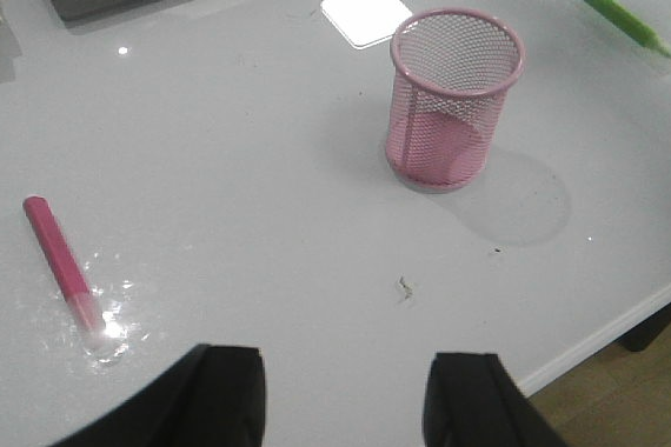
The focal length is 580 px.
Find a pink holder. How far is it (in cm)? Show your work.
Pixel: (457, 55)
Edge pixels: (393, 97), (502, 102)
Apparent span = √((502 - 393)² + (102 - 97)²) = 109 px
Actual span ≈ 7.3 cm
Distance = focal length × actual span / apparent span = 580 × 7.3 / 109 = 38.8 cm
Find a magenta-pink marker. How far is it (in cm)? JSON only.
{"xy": [82, 305], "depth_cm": 38.2}
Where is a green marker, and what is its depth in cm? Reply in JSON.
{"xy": [648, 41], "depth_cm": 54.3}
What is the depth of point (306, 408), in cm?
35.5
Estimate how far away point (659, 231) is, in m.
0.434
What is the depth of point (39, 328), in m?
0.378
